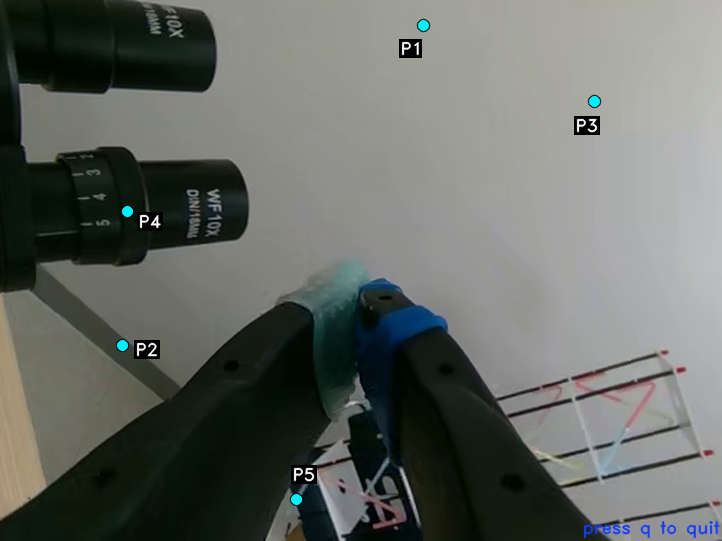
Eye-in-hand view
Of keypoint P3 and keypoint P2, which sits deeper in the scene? Keypoint P2.
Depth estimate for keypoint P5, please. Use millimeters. 1259 mm.
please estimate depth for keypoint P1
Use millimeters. 951 mm.
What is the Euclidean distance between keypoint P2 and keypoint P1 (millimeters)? 1097 mm.
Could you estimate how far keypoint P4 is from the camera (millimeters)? 168 mm.
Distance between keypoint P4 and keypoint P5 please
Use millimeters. 1216 mm.
